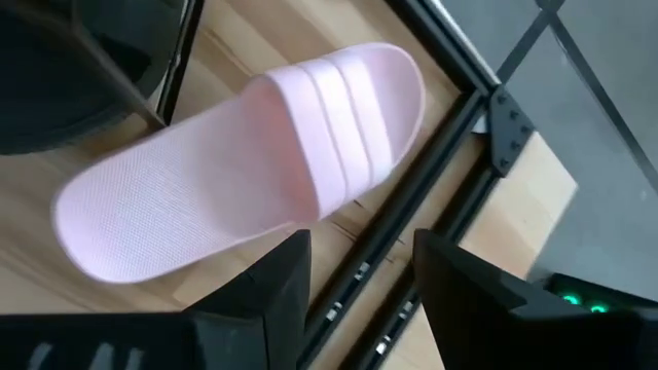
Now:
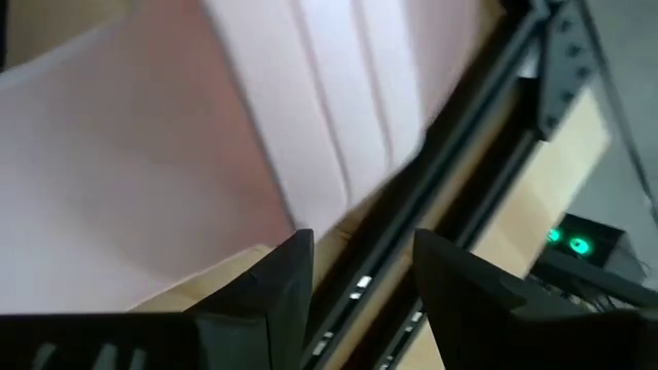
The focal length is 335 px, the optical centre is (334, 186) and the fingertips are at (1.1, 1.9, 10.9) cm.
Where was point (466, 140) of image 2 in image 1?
[435, 173]
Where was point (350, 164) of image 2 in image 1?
[347, 169]
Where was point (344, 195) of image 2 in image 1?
[342, 187]
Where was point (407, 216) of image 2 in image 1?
[394, 223]
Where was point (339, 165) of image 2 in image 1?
[341, 169]
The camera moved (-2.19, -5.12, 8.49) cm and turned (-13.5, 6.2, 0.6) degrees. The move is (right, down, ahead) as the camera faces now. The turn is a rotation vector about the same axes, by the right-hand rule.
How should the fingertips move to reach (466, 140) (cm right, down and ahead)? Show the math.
In image 1: (435, 173)
Lens distortion: small
Without the rotation = (435, 173) rotated by (13.5, -6.2, -0.6) degrees = (399, 92)
Shift in x = 399 - 466 = -67 px
Pixels from centre = 399 - 334 = 65 px
Depth = (focal length * move right - pixels from centre * move ahead) / shift = (335 * (-2.19) - 65 * 8.49) / (-67) = (-733.65 - 551.85) / (-67) = -1285.5 / (-67) = 19.2 cm
Right of the camera = (x - centre x) * depth / focal length = (466 - 334) * 19.2 / 335 = 7.6 cm
Down from the camera = (y - centre y) * depth / focal length = (140 - 186) * 19.2 / 335 = -2.6 cm
From the fingertips = (right, down, depth) - fingertips = (7.6, -2.6, 19.2) - (1.1, 1.9, 10.9) = (6.5, -4.5, 8.3) cm
Between the fingers? no
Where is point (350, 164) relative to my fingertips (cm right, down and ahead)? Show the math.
In image 1: (347, 169)
Lens distortion: small
Without the rotation = (347, 169) rotated by (13.5, -6.2, -0.6) degrees = (310, 87)
Shift in y = 87 - 164 = -77 px
Pixels from centre = 87 - 186 = -99 px
Depth = (focal length * move down - pixels from centre * move ahead) / shift = (335 * (-5.12) - (-99) * 8.49) / (-77) = (-1715.2 - (-840.51)) / (-77) = -874.69 / (-77) = 11.4 cm
Right of the camera = (x - centre x) * depth / focal length = (350 - 334) * 11.4 / 335 = 0.5 cm
Down from the camera = (y - centre y) * depth / focal length = (164 - 186) * 11.4 / 335 = -0.7 cm
From the fingertips = (right, down, depth) - fingertips = (0.5, -0.7, 11.4) - (1.1, 1.9, 10.9) = (-0.6, -2.6, 0.5) cm
Between the fingers? no
